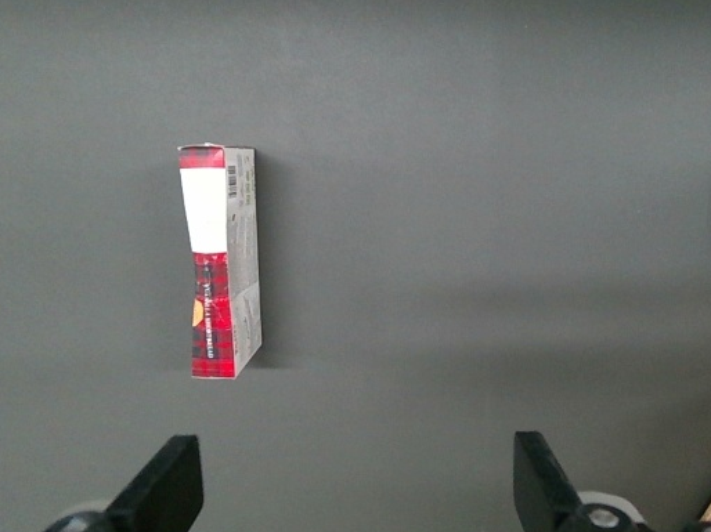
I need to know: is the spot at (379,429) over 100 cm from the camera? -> no
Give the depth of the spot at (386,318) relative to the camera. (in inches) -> 22.1 in
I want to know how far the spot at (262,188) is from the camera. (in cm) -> 54.5 cm
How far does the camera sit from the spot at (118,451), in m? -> 0.610 m
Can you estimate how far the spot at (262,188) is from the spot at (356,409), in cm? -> 25.5 cm
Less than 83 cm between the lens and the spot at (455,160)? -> yes
